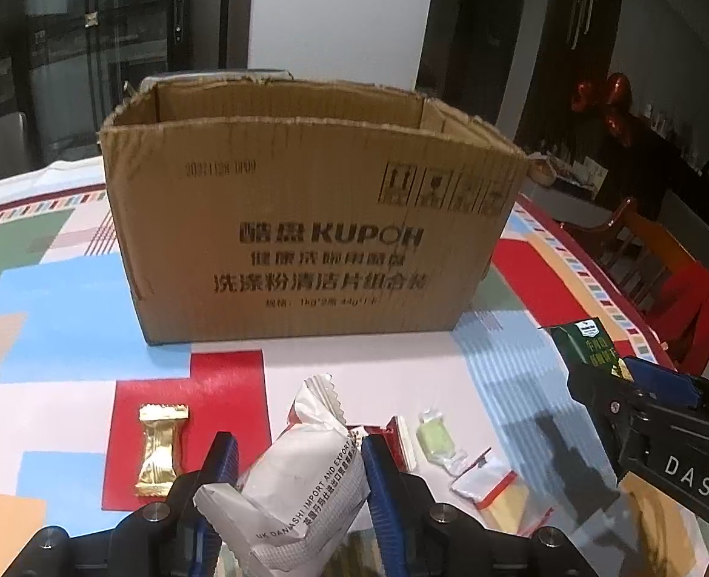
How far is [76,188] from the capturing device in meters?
0.40

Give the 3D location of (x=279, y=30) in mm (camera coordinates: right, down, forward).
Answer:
(-204, -867, 1005)

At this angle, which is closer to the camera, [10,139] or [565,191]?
[10,139]

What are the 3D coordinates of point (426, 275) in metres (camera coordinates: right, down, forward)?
(0.047, -0.009, 0.238)

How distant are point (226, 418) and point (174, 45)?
1.36 metres

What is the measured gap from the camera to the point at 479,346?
281mm

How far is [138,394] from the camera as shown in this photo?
7.52 inches

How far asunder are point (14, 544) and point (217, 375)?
0.17m

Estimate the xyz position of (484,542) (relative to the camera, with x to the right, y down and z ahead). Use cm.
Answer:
(2.9, 5.0, 6.0)

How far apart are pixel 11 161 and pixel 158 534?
2.702 feet

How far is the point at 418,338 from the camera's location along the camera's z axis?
0.28 metres

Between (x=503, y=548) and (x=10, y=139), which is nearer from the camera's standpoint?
(x=503, y=548)

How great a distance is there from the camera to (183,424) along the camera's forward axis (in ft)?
0.60

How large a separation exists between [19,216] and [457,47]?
3499 mm

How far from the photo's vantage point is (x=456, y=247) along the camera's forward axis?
22.7 centimetres

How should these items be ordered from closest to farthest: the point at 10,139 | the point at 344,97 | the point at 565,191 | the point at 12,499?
the point at 12,499
the point at 344,97
the point at 10,139
the point at 565,191

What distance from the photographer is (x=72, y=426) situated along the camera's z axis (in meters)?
0.16

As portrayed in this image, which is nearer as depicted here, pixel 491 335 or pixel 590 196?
pixel 491 335

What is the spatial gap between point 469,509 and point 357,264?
0.16 metres

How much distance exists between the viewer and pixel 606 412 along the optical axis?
0.14 m

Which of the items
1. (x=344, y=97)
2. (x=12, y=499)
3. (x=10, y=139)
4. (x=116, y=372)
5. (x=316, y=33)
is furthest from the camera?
(x=316, y=33)

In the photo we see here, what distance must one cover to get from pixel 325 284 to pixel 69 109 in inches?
59.88

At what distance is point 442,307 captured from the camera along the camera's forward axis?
0.871 ft
